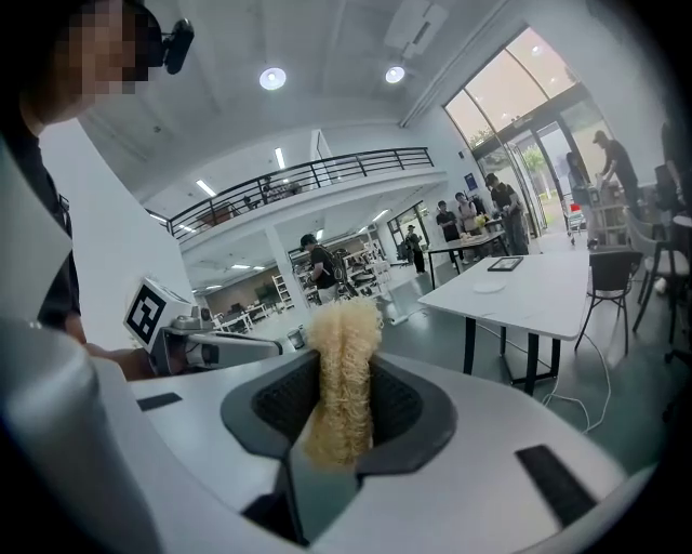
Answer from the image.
Can you see whether the fluffy scrubber at pixel (344, 364) or pixel (470, 205) is farther from the camera? pixel (470, 205)
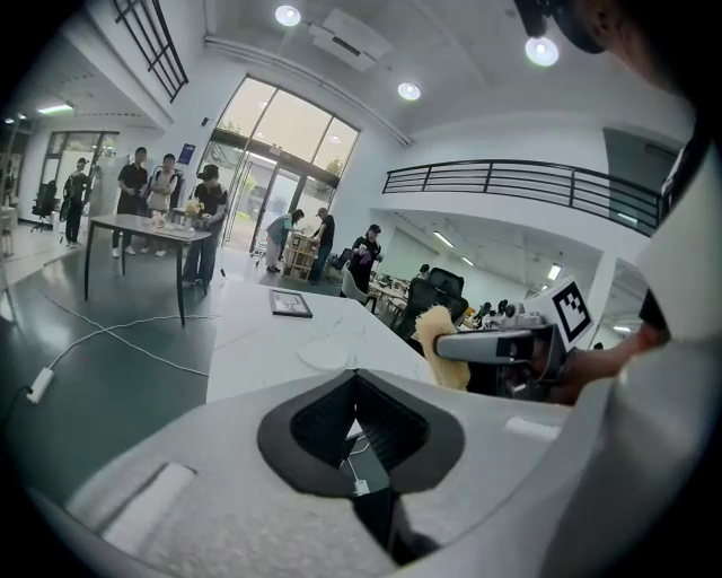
Can you see whether the scrubber at pixel (450, 370) or the plate at pixel (328, 355) is farther from the camera? plate
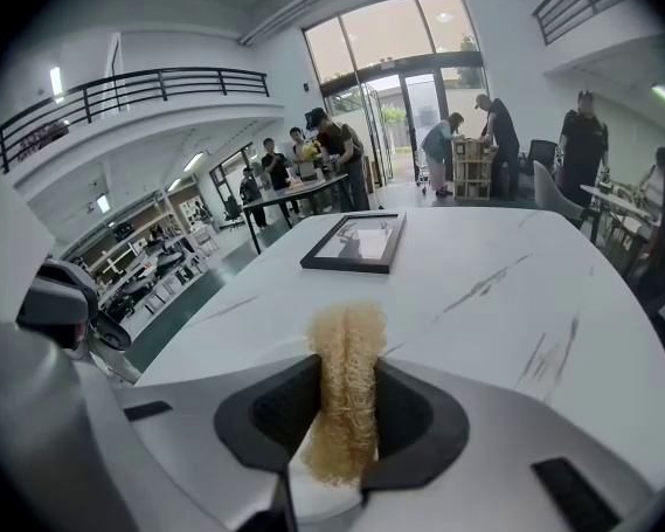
Can you see whether the tan loofah scrubber at pixel (346, 381) or pixel (392, 180) is farther from the camera? pixel (392, 180)
